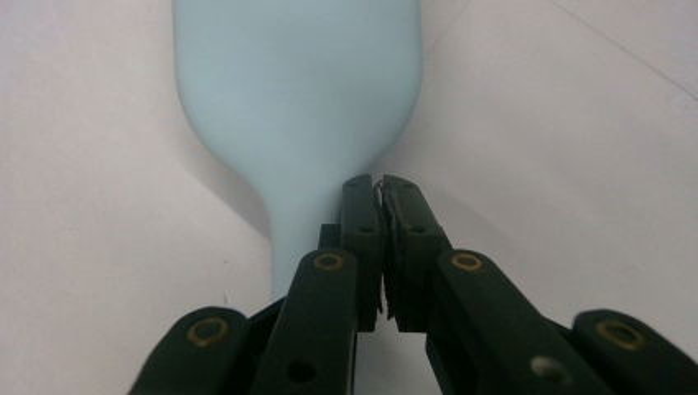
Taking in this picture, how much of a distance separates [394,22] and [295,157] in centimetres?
4.0

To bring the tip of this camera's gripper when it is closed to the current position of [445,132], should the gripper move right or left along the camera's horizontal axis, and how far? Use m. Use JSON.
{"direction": "right", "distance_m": 0.027}

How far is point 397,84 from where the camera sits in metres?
0.087

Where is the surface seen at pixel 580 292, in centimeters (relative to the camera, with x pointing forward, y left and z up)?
(12.6, -8.2, -3.4)

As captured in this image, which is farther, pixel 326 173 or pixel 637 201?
pixel 637 201

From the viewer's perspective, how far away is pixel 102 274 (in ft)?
0.419

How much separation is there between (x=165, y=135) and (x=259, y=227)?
0.163 ft

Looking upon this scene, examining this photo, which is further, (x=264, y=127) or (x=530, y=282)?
(x=530, y=282)

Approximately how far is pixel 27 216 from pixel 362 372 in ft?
0.440

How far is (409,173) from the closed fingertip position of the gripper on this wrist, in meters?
0.027

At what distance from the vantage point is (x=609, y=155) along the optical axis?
0.131 m

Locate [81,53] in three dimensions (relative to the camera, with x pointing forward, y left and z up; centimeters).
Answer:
(13.6, 10.2, 5.5)

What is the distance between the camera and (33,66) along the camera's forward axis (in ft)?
0.446

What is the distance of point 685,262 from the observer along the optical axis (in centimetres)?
12.6

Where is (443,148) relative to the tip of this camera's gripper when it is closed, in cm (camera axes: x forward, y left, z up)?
(1.9, -2.6, 2.4)

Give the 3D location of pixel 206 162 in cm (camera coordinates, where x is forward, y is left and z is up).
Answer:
(13.2, 5.2, 1.3)

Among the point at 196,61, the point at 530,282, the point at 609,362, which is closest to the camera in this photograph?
the point at 609,362

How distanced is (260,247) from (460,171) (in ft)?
0.253

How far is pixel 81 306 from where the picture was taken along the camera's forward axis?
4.99 inches

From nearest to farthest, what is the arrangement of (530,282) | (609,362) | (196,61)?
1. (609,362)
2. (196,61)
3. (530,282)

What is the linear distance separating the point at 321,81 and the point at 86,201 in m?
0.106

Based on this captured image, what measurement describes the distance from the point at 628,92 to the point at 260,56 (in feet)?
0.444

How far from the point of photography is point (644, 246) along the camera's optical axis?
0.417ft

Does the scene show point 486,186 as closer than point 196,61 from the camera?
No

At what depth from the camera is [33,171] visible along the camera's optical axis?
0.132 metres

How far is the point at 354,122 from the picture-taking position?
0.086 metres

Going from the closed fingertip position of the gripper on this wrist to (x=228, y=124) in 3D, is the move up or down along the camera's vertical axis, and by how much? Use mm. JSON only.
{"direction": "up", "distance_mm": 24}
